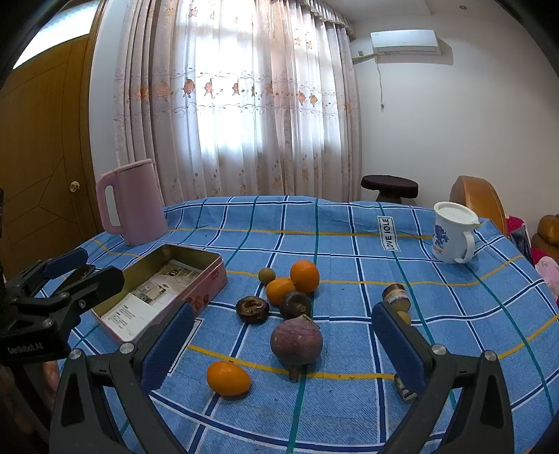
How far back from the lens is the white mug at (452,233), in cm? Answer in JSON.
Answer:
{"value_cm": 29.5}
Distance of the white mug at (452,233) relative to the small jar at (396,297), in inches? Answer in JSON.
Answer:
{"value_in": 7.7}
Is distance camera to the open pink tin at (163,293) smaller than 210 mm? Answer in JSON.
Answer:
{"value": false}
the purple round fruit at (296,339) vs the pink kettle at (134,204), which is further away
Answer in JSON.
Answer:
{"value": "pink kettle"}
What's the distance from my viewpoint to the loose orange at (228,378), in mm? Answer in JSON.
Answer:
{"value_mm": 157}
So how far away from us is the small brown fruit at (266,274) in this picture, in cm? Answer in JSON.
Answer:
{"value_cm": 31.8}
